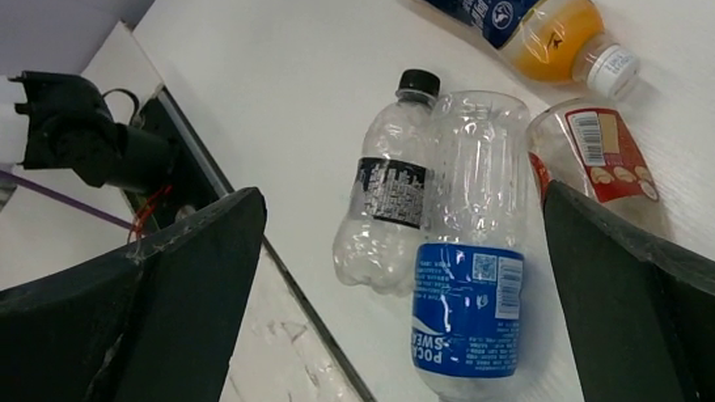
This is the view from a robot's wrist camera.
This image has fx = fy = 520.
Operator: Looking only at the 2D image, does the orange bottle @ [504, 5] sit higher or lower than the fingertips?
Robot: In the 2D image, the orange bottle @ [504, 5] appears higher than the fingertips.
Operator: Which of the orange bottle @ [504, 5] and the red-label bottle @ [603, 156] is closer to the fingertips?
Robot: The red-label bottle is closer.
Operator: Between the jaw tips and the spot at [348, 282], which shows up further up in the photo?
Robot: The jaw tips are further up in the photo.
